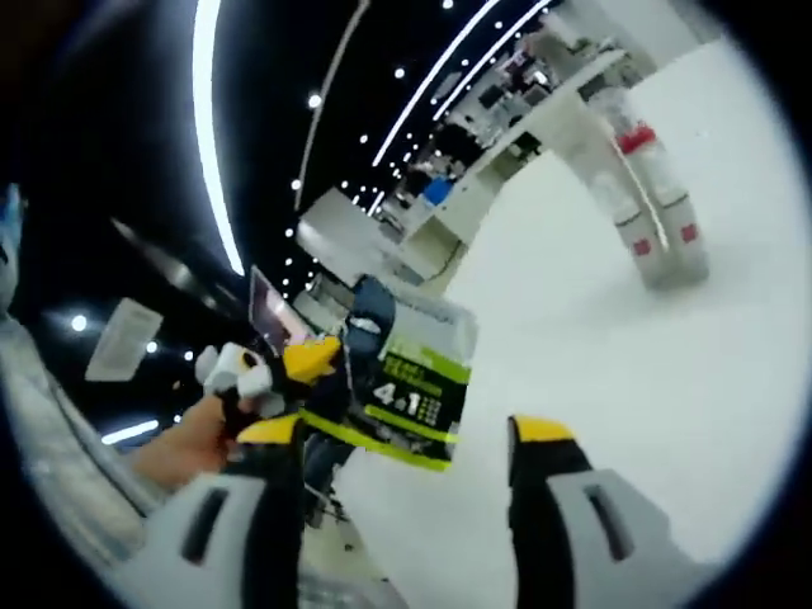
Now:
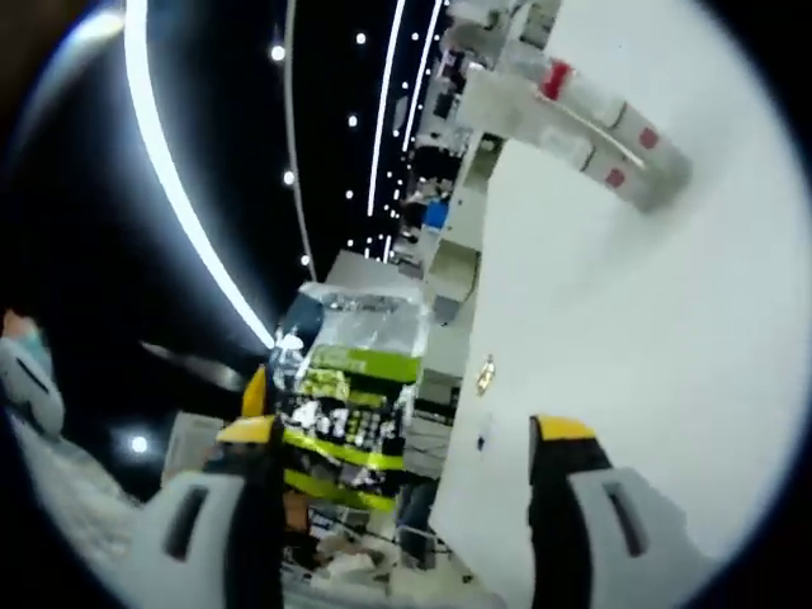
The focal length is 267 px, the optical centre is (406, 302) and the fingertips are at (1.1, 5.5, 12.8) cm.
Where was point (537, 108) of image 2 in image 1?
[605, 153]
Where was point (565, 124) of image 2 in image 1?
[622, 180]
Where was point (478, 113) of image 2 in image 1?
[551, 129]
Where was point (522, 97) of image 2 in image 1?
[596, 136]
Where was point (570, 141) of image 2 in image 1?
[620, 196]
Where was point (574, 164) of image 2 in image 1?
[612, 216]
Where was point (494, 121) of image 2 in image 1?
[561, 142]
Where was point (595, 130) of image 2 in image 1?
[644, 199]
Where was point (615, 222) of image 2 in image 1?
[623, 284]
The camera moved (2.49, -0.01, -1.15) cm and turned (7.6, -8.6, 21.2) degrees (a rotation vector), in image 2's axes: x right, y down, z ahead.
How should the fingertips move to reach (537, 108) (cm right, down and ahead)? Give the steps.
Same point in image 1: (605, 153)
Lens distortion: too large to triangulate
Estimated depth ≈ 15.0 cm
Right of the camera ≈ 10.4 cm
Down from the camera ≈ -15.4 cm
Offset = (right, down, depth) − fingertips = (10.4, -15.4, 15.0) − (1.1, 5.5, 12.8) = (9.3, -20.9, 2.2) cm
Between the fingers? no
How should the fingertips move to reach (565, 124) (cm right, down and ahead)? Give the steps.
Same point in image 1: (622, 180)
Lens distortion: too large to triangulate
Estimated depth ≈ 14.1 cm
Right of the camera ≈ 12.0 cm
Down from the camera ≈ -13.5 cm
Offset = (right, down, depth) − fingertips = (12.0, -13.5, 14.1) − (1.1, 5.5, 12.8) = (10.9, -19.0, 1.3) cm
Between the fingers? no
